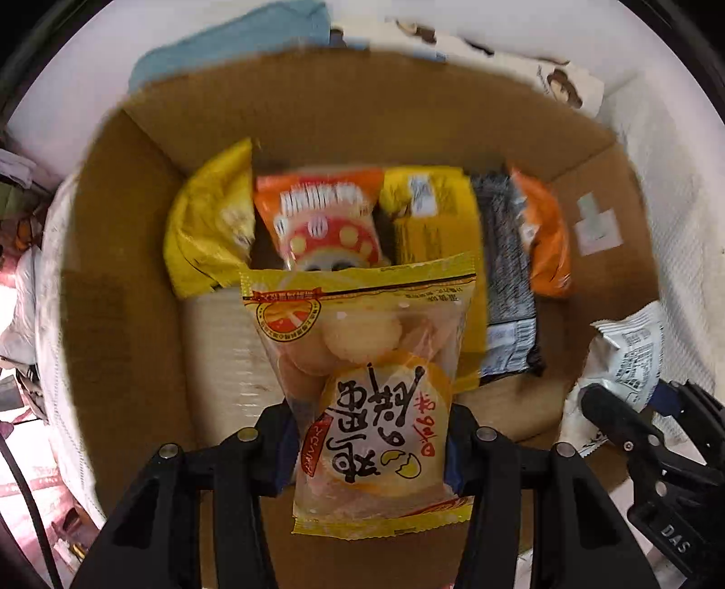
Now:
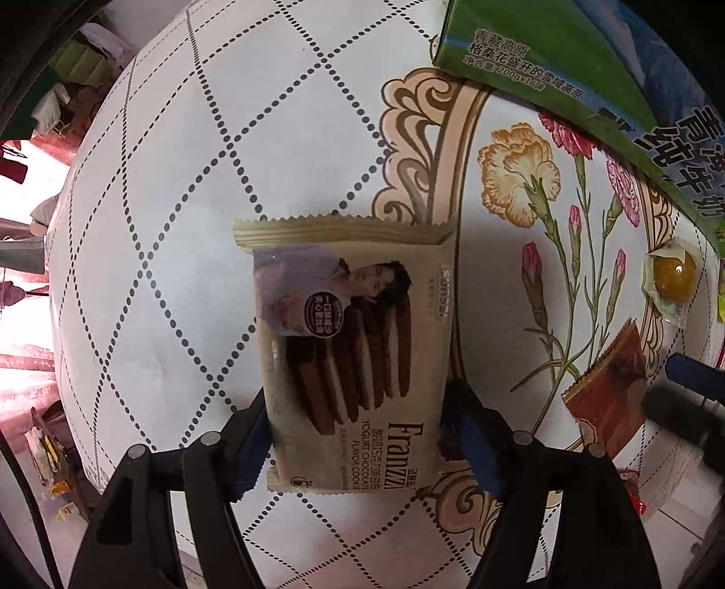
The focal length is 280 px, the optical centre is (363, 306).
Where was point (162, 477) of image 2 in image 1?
on the gripper
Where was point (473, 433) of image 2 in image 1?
on the gripper
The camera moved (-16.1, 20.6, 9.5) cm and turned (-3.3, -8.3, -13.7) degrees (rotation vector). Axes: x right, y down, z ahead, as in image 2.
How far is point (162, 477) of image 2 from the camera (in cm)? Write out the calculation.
In image 1: it moves with the camera, so can't triangulate
Depth by eye ≈ 5.0 cm
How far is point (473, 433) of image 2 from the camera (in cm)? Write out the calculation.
In image 1: it moves with the camera, so can't triangulate
Depth by eye ≈ 7.6 cm
